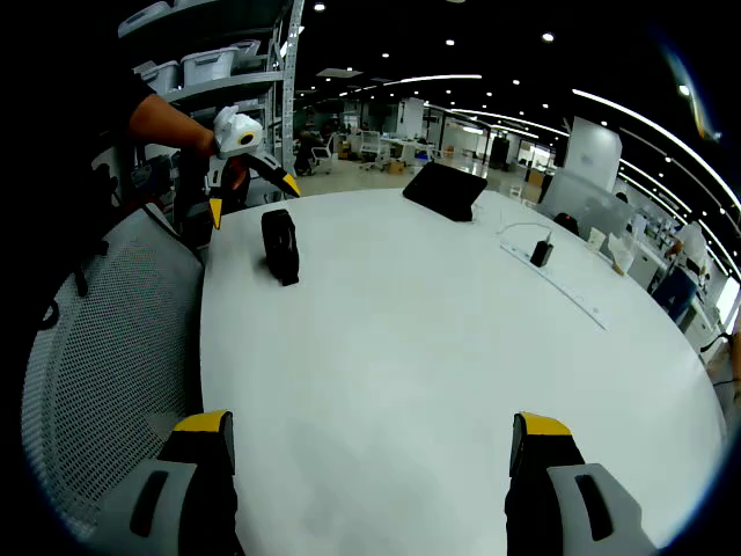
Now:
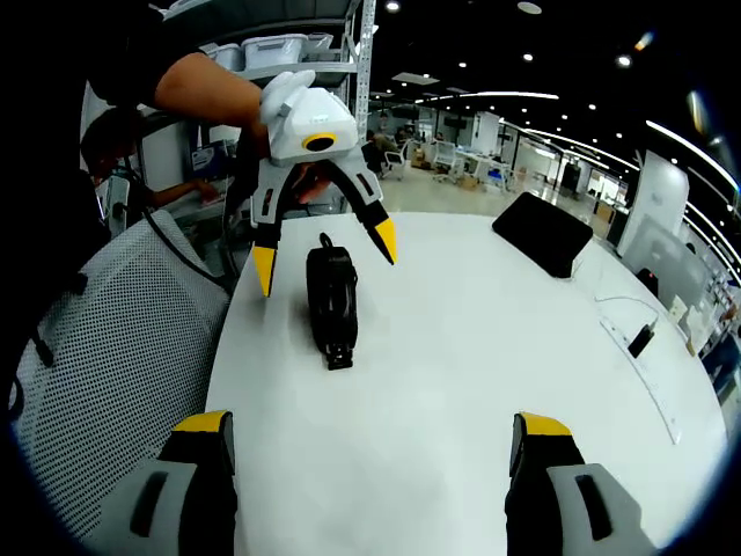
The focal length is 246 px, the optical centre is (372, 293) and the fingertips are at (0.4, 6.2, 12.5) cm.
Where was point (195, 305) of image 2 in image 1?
[181, 268]
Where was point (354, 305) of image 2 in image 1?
[295, 240]
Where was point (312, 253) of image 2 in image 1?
[264, 215]
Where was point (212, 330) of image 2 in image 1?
[194, 289]
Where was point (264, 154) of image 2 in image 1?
[213, 153]
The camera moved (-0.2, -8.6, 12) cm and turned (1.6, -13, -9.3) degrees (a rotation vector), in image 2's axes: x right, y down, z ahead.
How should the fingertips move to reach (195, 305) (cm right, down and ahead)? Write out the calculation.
Same point in image 1: (181, 268)
Lens distortion: too large to triangulate
Depth by eye ≈ 24.6 cm
Right of the camera ≈ -21.9 cm
Down from the camera ≈ 1.4 cm
From the fingertips = (right, down, depth) - fingertips = (-21.9, 1.4, 24.6) - (0.4, 6.2, 12.5) = (-22.3, -4.8, 12.1) cm
Would the fingertips close on that exact spot? no
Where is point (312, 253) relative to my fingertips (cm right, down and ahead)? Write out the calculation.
Same point in image 1: (264, 215)
Lens distortion: too large to triangulate
Depth by eye ≈ 23.5 cm
Right of the camera ≈ -6.0 cm
Down from the camera ≈ -4.0 cm
From the fingertips = (right, down, depth) - fingertips = (-6.0, -4.0, 23.5) - (0.4, 6.2, 12.5) = (-6.4, -10.2, 11.0) cm
Would the fingertips close on that exact spot? no
